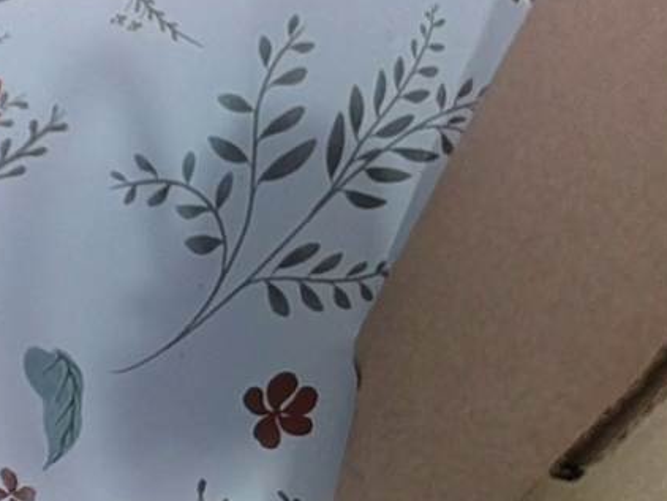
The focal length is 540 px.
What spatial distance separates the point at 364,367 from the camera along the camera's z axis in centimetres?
11.1

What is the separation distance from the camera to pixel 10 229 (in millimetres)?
98

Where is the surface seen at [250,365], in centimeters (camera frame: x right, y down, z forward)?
(-1.8, 2.4, 11.1)

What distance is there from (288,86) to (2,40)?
63 mm

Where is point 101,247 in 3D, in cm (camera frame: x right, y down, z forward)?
(-4.7, -0.1, 10.2)

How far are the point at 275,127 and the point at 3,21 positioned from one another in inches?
2.55

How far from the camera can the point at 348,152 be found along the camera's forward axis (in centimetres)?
11.1

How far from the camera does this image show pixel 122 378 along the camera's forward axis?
0.105 metres

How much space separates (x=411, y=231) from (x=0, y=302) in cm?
8.9

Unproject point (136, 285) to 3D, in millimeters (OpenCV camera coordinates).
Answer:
(-40, 7, 105)

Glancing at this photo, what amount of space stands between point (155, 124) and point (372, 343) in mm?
63

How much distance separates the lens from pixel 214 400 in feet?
0.361

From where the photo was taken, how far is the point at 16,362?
100 mm

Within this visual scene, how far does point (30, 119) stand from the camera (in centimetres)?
9.7

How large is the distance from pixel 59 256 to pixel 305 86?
62mm

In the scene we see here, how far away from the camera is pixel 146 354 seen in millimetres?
106

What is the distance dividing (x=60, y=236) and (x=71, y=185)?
0.034 feet

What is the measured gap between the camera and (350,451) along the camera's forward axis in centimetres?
10.7
